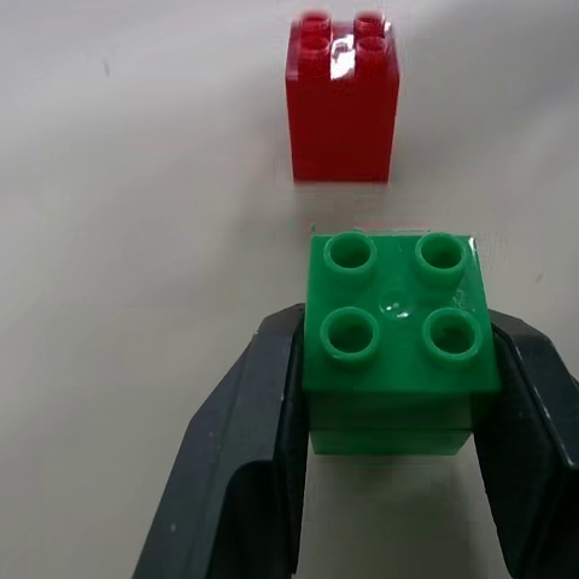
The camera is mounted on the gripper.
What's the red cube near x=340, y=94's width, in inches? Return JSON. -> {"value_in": 1.3}
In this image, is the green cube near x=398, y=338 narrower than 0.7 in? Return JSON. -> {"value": false}
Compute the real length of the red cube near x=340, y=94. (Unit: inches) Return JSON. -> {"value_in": 2.1}
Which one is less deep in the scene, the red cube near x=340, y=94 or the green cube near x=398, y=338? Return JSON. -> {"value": "green cube"}
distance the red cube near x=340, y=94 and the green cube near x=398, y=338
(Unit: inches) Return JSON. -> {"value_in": 3.7}
